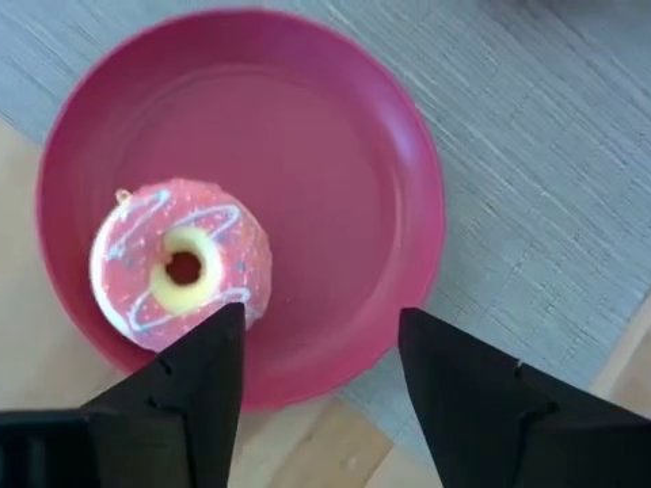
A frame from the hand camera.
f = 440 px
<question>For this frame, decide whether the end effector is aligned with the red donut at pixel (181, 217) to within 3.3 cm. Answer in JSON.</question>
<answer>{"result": false}</answer>
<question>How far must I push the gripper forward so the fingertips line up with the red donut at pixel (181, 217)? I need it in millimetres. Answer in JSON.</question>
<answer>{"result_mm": 74}</answer>
